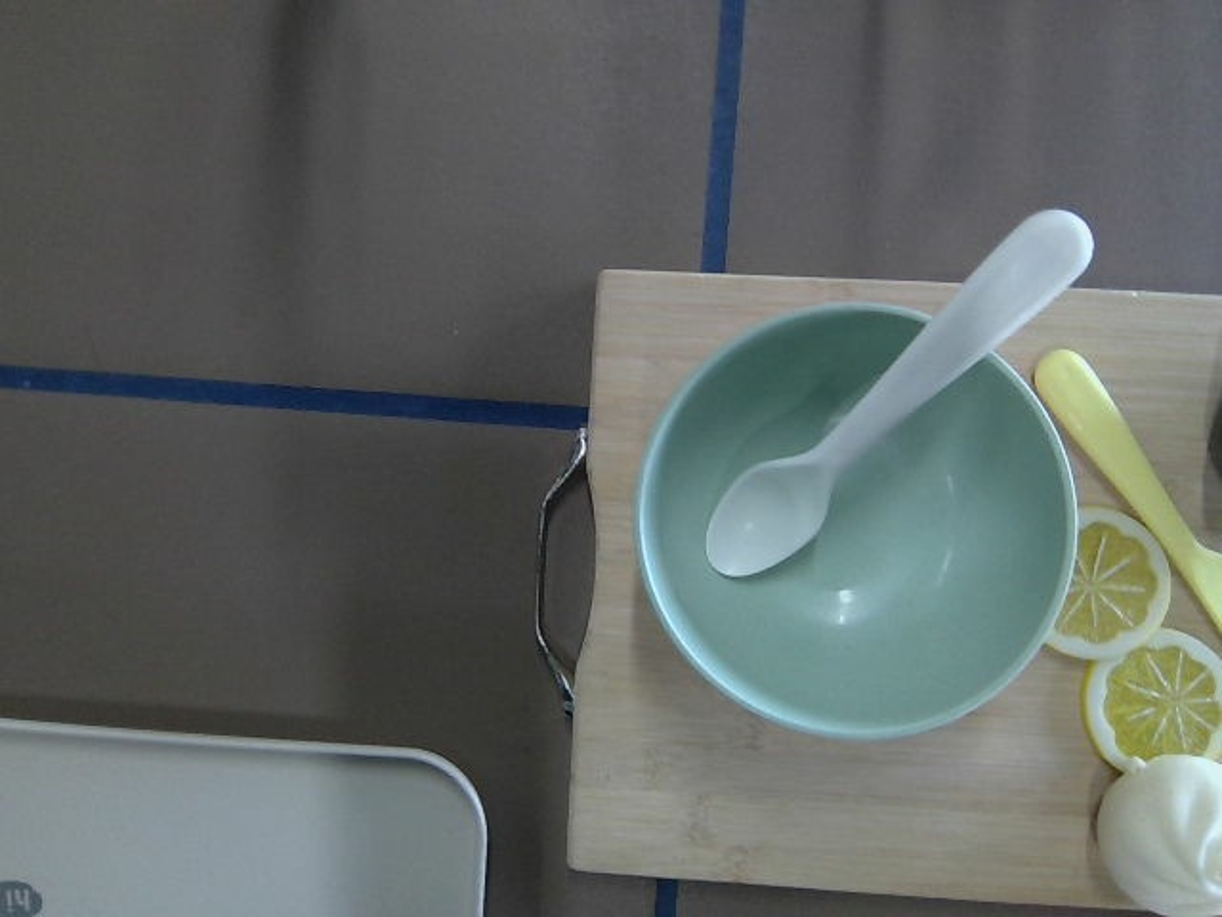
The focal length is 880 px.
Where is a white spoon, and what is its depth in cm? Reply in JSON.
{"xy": [774, 507], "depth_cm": 31.7}
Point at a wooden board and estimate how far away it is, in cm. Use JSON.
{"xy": [974, 810], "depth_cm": 34.6}
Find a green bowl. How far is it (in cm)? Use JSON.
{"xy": [923, 597], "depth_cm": 31.2}
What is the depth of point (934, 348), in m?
0.273
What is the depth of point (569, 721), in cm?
36.8
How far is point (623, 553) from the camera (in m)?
0.355
